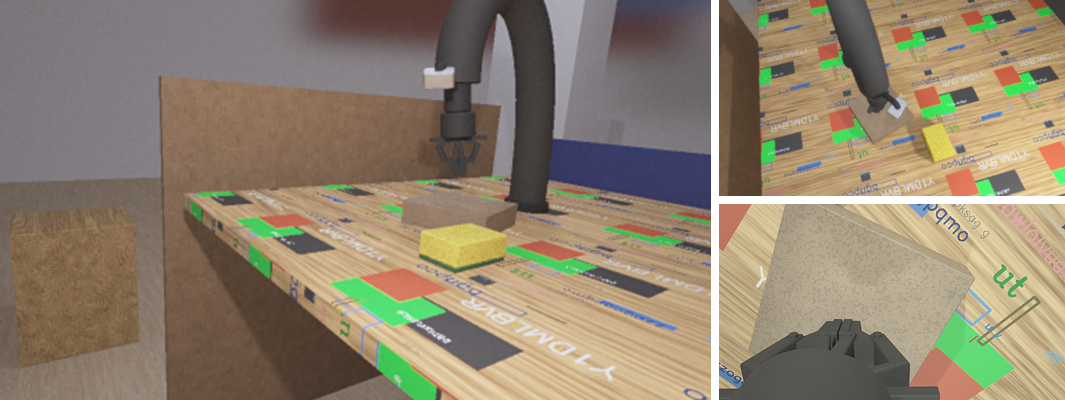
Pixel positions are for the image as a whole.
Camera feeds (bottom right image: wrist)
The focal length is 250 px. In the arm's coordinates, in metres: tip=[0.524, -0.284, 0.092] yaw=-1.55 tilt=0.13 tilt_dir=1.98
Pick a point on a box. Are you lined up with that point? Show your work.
Box: pixel (856, 282)
Where the gripper would land: (861, 304)
Gap right in the picture: about -0.003 m
Gap up in the picture: about 0.019 m
Picture right, in the arm's axes = (cos(yaw), sin(yaw)) = (cos(-1.55), sin(-1.55)) = (0.021, -1.000)
Picture up, in the arm's axes = (-sin(yaw), cos(yaw)) = (1.000, 0.021)
Move = gap right * picture right + gap up * picture up = -0.003 * (0.021, -1.000) + 0.019 * (1.000, 0.021) = (0.019, 0.003) m
New position = tip + move = (0.524, -0.284) + (0.019, 0.003) = (0.543, -0.281) m
Length of the move = sqrt(0.019^2 + 0.003^2) = 0.019 m
Lined up (within 0.02 m)? 0.019 < 0.02, so yes
